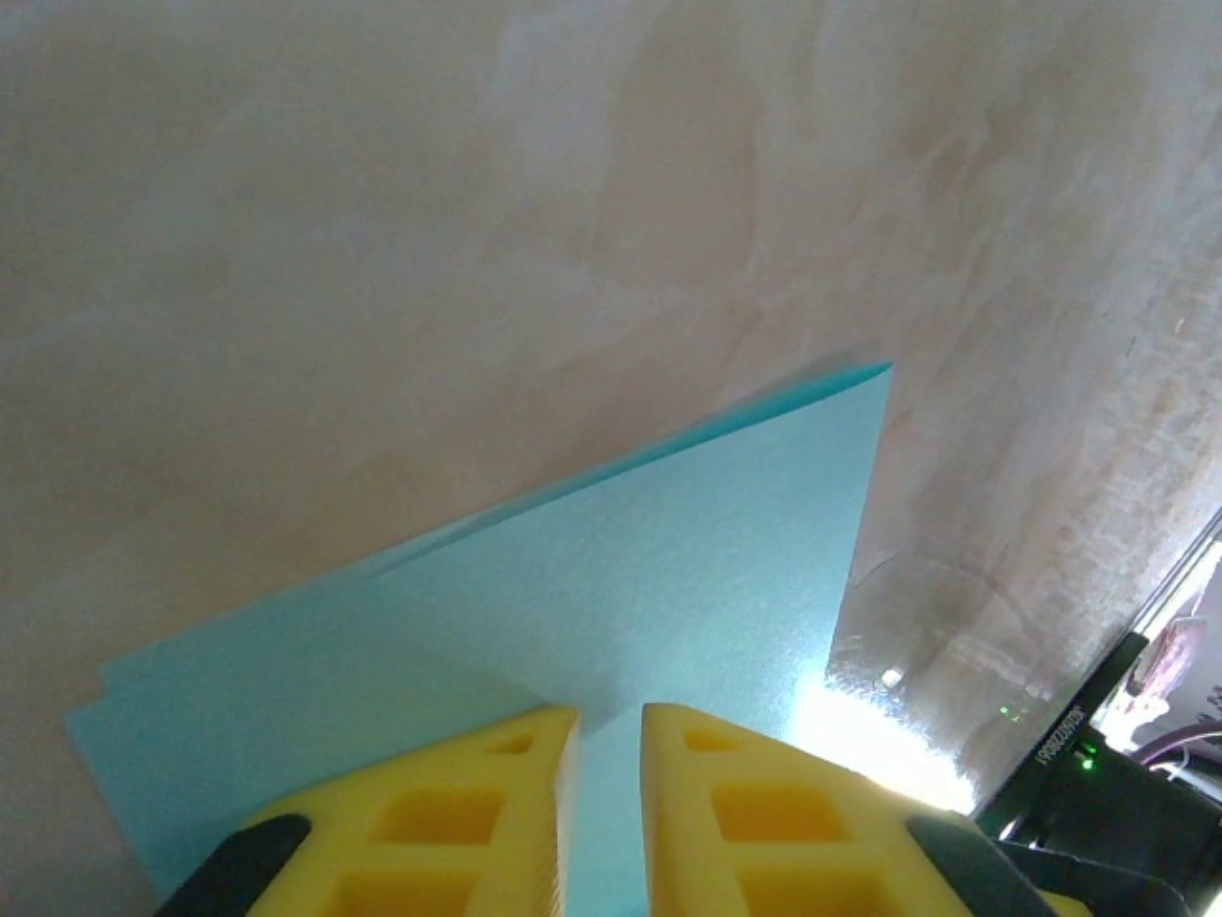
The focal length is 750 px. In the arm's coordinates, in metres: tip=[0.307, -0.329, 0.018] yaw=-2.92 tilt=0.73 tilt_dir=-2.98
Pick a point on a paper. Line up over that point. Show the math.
Paper: pixel (676, 574)
Going straight down, the gripper lands at: (588, 724)
Gap right in the image ≈ 0.014 m
Gap up in the image ≈ 0.017 m
Image right, in the arm's axes = (cos(yaw), sin(yaw)) = (cos(-2.92), sin(-2.92)) = (-0.976, -0.220)
Image up, in the arm's axes = (-sin(yaw), cos(yaw)) = (0.220, -0.976)
Move = gap right × image right + gap up × image up = 0.014 × (-0.976, -0.220) + 0.017 × (0.220, -0.976) = (-0.010, -0.020) m
New position = tip + move = (0.307, -0.329) + (-0.010, -0.020) = (0.297, -0.349) m
Length of the move = √((-0.010)² + (-0.020)²) = 0.022 m
Lined up before moving (within 0.02 m)? 0.022 ≥ 0.02, so no
